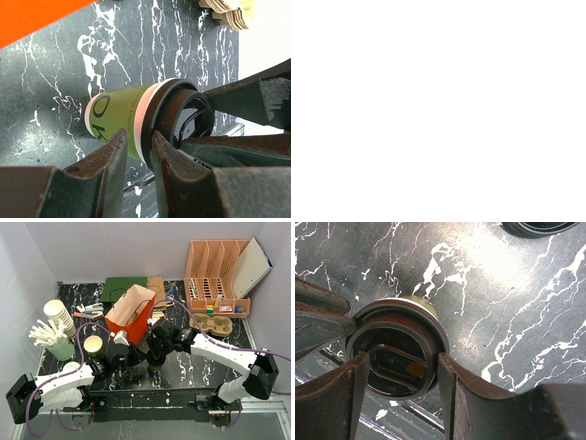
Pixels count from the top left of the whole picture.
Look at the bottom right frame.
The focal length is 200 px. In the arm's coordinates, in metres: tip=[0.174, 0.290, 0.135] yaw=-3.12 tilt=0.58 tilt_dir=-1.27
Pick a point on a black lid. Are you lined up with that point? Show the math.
Black lid: at (398, 353)
Going straight down, the gripper lands at: (401, 356)
Offset right in the picture ≈ -0.001 m
Offset up in the picture ≈ 0.003 m
Picture right, in the arm's axes = (cos(yaw), sin(yaw)) = (cos(-3.12), sin(-3.12)) = (-1.000, -0.022)
Picture up, in the arm's axes = (-sin(yaw), cos(yaw)) = (0.022, -1.000)
Move = offset right · picture right + offset up · picture up = -0.001 · (-1.000, -0.022) + 0.003 · (0.022, -1.000) = (0.001, -0.003) m
Target = tip + move = (0.174, 0.290) + (0.001, -0.003) = (0.175, 0.287) m
Distance to move = √(0.001² + (-0.003)²) = 0.003 m
Lined up (within 0.02 m)? 0.003 < 0.02, so yes
